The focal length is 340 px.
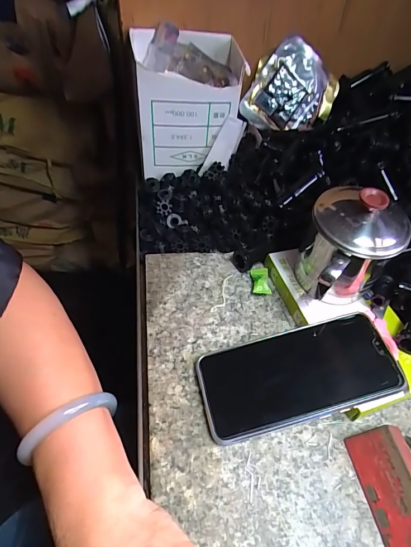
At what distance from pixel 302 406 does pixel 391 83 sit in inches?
17.22

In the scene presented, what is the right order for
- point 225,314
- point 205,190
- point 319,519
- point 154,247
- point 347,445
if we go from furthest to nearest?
point 205,190, point 154,247, point 225,314, point 347,445, point 319,519

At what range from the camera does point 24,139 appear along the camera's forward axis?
929mm

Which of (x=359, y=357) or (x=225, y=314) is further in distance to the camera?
(x=225, y=314)

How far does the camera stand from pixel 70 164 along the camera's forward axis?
3.146 feet

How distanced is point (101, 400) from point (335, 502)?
0.603 ft

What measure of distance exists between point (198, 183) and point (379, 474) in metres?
0.351

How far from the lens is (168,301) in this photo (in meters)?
0.338

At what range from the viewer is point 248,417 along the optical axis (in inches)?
10.02

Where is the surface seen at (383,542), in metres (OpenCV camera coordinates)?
(0.122, 0.184, 0.219)

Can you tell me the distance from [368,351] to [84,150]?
3.113 ft

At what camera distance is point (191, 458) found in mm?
247

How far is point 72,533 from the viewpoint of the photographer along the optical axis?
0.635 ft

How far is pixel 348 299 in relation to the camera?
33.2cm

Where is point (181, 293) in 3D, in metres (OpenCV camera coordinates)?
(-0.024, 0.020, 0.346)

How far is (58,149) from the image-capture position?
97.6cm

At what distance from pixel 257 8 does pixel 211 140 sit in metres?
0.188

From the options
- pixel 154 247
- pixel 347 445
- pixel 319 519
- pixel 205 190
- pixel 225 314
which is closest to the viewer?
pixel 319 519

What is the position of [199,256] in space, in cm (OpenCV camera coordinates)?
(-0.6, -1.8, 38.1)

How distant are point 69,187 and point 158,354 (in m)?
0.872

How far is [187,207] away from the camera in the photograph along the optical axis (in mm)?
432

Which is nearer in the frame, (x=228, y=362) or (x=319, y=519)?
(x=319, y=519)

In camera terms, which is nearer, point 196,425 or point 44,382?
point 44,382
